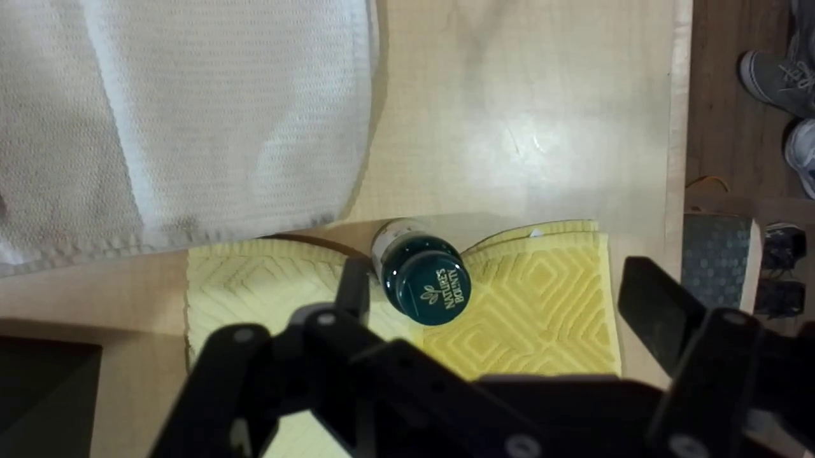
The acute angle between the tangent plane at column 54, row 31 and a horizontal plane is 3 degrees.
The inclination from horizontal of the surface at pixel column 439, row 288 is 3 degrees.
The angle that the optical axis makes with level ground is 76 degrees.
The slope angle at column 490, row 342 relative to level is 10 degrees.
